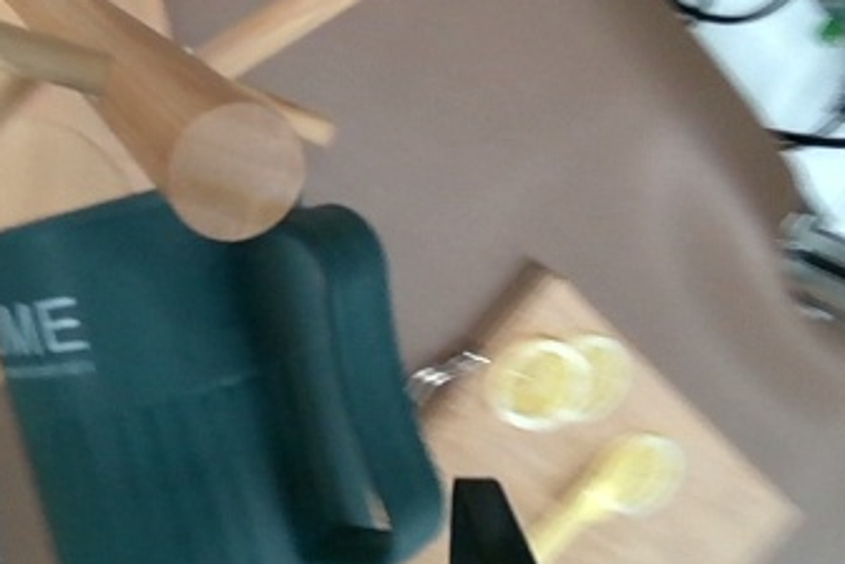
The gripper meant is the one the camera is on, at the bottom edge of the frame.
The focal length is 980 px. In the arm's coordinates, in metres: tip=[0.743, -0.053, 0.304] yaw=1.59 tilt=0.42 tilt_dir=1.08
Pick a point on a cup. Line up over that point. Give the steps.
Cup: at (164, 446)
Where the gripper would land: (168, 444)
Error right in the image ≈ -0.001 m
Error up in the image ≈ -0.001 m
Image right, in the arm's axes = (cos(yaw), sin(yaw)) = (cos(1.59), sin(1.59)) = (-0.019, 1.000)
Image up, in the arm's axes = (-sin(yaw), cos(yaw)) = (-1.000, -0.019)
Move = error right · image right + error up · image up = -0.001 · (-0.019, 1.000) + (-0.001) · (-1.000, -0.019) = (0.001, -0.001) m
New position = tip + move = (0.743, -0.053) + (0.001, -0.001) = (0.744, -0.054) m
Distance to move = √(0.001² + (-0.001)²) = 0.001 m
Already lined up (within 0.02 m)? 0.001 < 0.02, so yes
